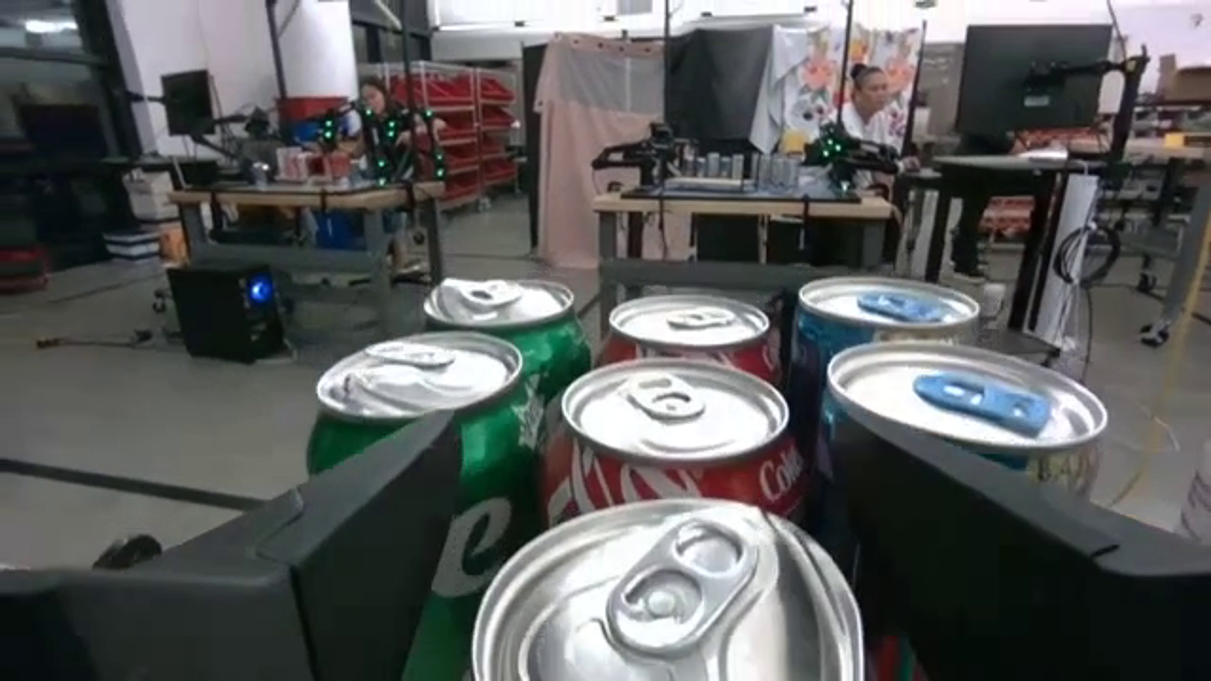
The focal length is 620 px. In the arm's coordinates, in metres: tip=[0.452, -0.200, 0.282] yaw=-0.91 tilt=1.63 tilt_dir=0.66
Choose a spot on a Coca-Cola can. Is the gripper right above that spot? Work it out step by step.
Coca-Cola can: at (674, 426)
Going straight down, the gripper lands at: (661, 485)
Offset right in the picture ~ 0.005 m
Offset up in the picture ~ 0.028 m
Picture right, in the arm's axes = (cos(yaw), sin(yaw)) = (cos(-0.91), sin(-0.91)) = (0.614, -0.790)
Picture up, in the arm's axes = (-sin(yaw), cos(yaw)) = (0.790, 0.614)
Move = offset right * picture right + offset up * picture up = 0.005 * (0.614, -0.790) + 0.028 * (0.790, 0.614) = (0.025, 0.013) m
Target = tip + move = (0.452, -0.200) + (0.025, 0.013) = (0.477, -0.187) m
Distance to move = sqrt(0.025**2 + 0.013**2) = 0.028 m
Lined up (within 0.02 m)? 0.028 >= 0.02, so no
